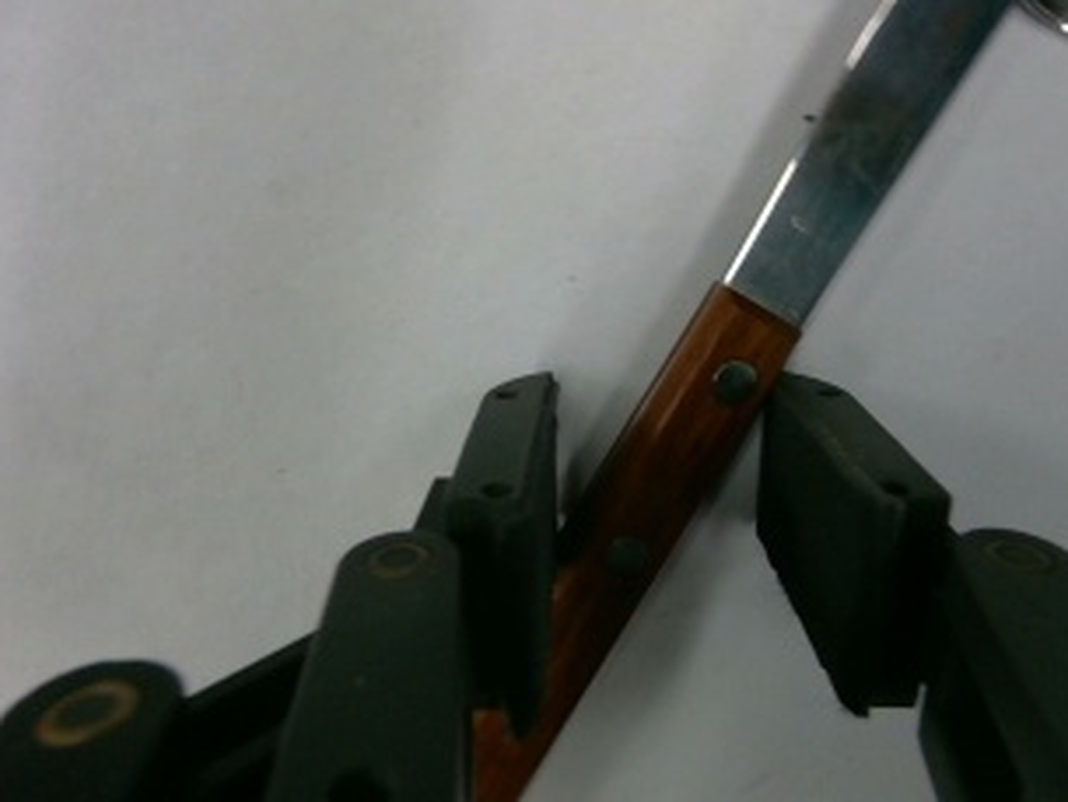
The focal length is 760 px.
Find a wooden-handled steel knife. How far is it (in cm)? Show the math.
Pixel: (929, 22)
Opposite edges: (680, 336), (767, 389)
Span in pixels = sqrt((767 - 680)^2 + (389 - 336)^2) = 102 px
Actual span: about 1.4 cm
Distance from the camera = focal length * actual span / span in pixels = 760 * 1.4 / 102 = 10.4 cm
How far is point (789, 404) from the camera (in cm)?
8.7
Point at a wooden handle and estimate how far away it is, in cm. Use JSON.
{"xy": [684, 432], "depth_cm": 10.5}
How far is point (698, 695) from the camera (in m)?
0.117
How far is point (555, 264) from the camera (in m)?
0.105
